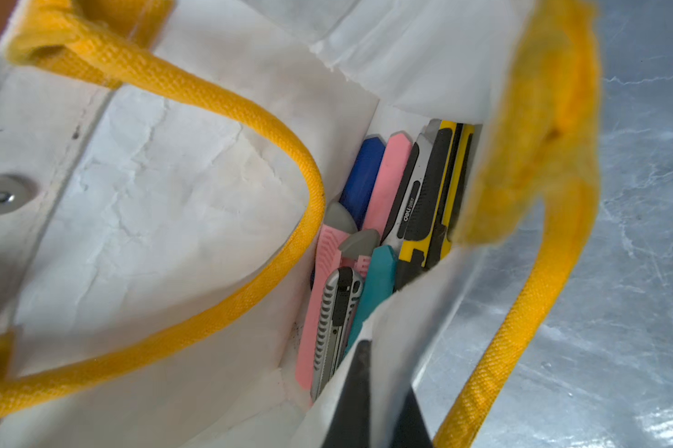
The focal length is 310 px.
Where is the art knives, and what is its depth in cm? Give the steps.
Location: (392, 193)
Edges: (372, 228), (404, 132)
Size in the image = sqrt((404 - 372)^2 + (228 - 132)^2) = 101 px
Actual size: about 6.0 cm
Depth = focal length * actual size / size in the image = 310 * 6.0 / 101 = 18.4 cm
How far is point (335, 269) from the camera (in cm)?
18.4
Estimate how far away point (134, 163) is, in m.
0.107
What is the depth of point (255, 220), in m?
0.165
